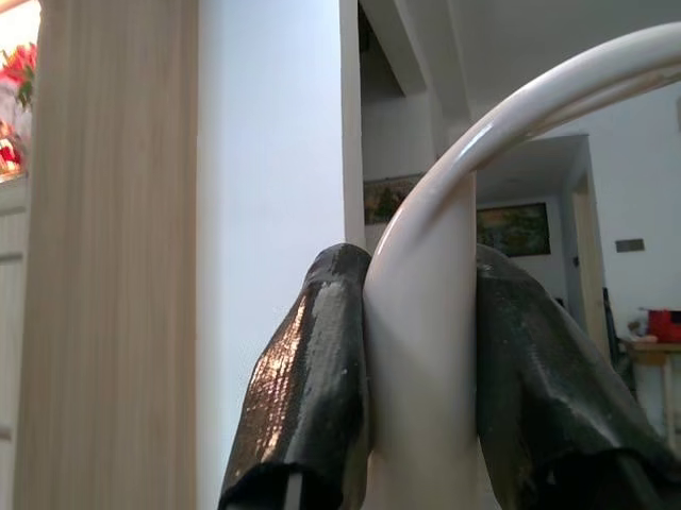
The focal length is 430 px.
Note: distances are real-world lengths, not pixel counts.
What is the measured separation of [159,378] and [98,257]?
0.317 metres

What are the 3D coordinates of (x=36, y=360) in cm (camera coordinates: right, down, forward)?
(-55.9, 20.9, 78.8)

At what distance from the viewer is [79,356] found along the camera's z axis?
0.848m

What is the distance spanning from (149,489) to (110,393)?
25.2 cm

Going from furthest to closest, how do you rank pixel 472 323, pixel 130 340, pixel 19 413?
pixel 130 340 → pixel 19 413 → pixel 472 323

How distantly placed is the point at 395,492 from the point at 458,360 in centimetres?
2.6

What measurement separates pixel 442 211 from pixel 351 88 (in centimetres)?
115.3

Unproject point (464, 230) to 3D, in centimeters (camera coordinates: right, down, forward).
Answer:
(2.1, -0.3, 7.2)

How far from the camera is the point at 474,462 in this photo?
7.1 centimetres

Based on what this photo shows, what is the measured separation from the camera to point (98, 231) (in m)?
0.924

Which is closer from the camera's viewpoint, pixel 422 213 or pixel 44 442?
pixel 422 213

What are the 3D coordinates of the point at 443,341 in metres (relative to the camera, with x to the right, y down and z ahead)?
(0.017, 0.015, 0.070)

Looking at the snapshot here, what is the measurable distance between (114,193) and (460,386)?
105.1cm

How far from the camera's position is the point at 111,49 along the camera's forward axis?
99.4 centimetres

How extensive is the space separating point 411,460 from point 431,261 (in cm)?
3.5

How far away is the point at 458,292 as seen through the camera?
68 millimetres

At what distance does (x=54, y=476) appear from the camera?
2.623 ft

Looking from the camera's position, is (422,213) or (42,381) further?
(42,381)

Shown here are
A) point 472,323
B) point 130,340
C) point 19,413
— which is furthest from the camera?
point 130,340

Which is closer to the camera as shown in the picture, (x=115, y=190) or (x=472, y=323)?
(x=472, y=323)

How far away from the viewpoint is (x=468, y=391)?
0.070m

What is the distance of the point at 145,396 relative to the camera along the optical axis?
96.9cm

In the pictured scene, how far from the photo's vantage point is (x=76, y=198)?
34.97 inches
